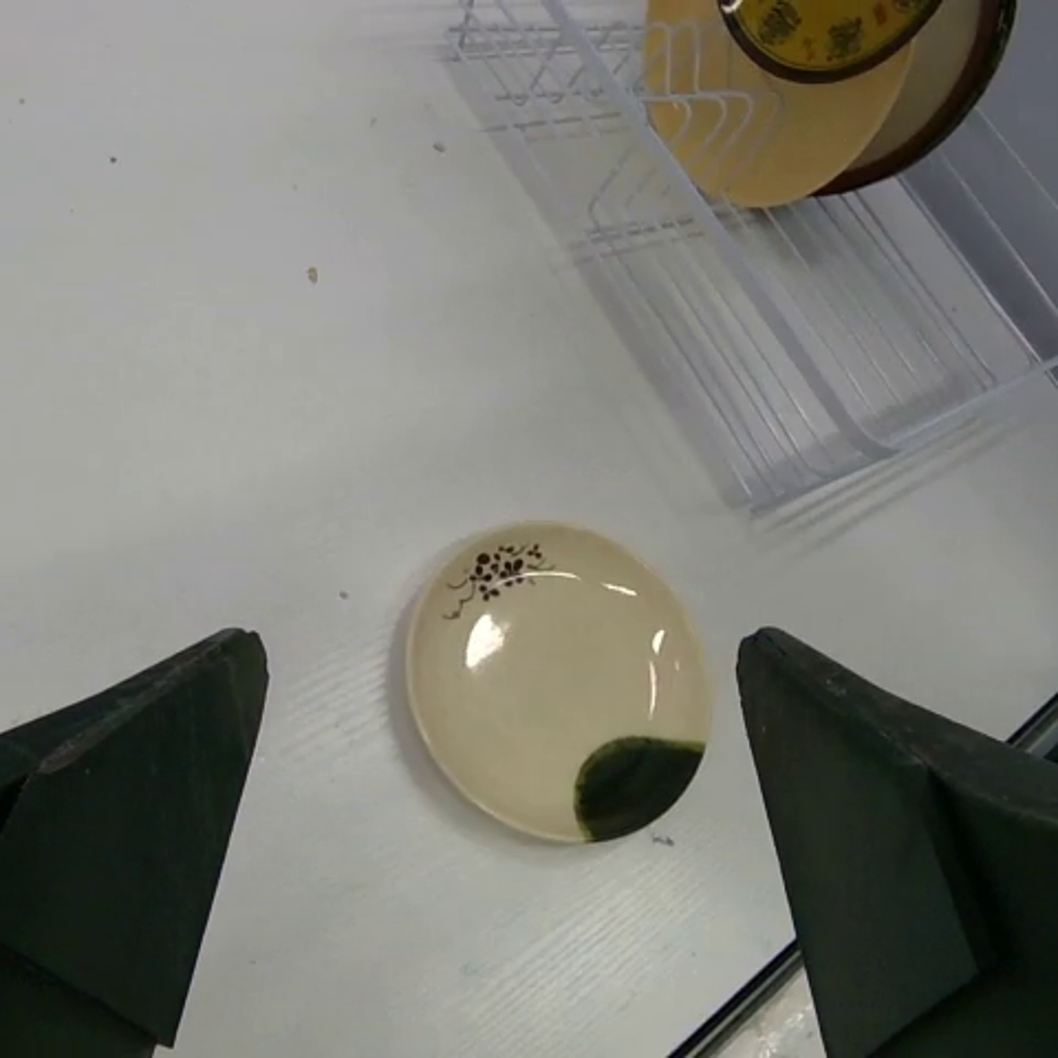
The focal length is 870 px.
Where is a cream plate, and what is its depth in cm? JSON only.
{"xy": [556, 662], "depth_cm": 41.0}
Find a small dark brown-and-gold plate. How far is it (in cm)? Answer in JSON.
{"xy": [816, 42], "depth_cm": 47.9}
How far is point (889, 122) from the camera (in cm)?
56.1
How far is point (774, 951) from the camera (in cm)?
39.4
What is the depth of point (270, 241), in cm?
44.8
